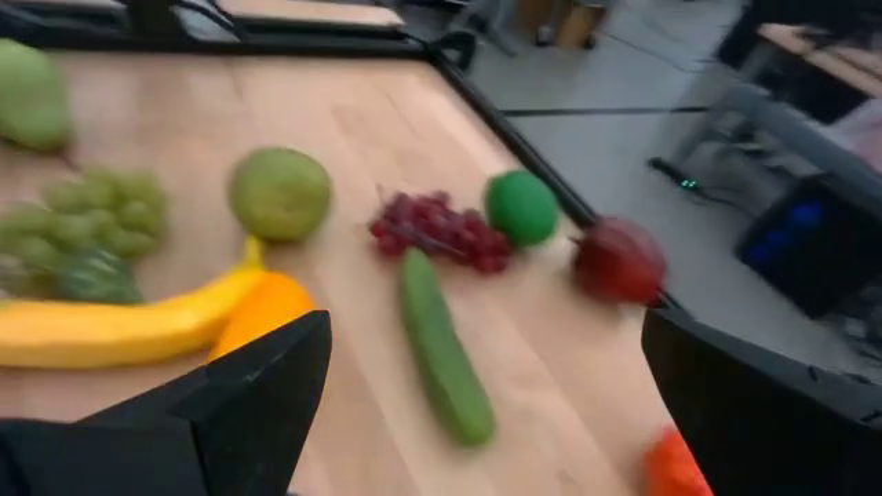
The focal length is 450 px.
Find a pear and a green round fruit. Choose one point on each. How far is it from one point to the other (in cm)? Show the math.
Pear: pixel (35, 109), depth ≈ 34.4 cm
Green round fruit: pixel (521, 208), depth ≈ 42.0 cm
Offset in the image plane ≈ 39.9 cm
Depth offset = 42.0 - 34.4 = 7.6 cm
Straight-line distance = √(offset in the image plane² + depth offset²) = √(39.9² + 7.6²) = 40.6 cm
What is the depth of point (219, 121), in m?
0.456
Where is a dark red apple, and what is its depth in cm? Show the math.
Pixel: (620, 267)
Edges: (576, 252), (665, 268)
Apparent span = √((665 - 576)² + (268 - 252)²) = 90 px
Actual span ≈ 7.9 cm
Distance from the camera = focal length · actual span / apparent span = 450 · 7.9 / 90 = 39.5 cm
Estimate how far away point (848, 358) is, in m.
1.881
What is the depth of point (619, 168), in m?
2.428
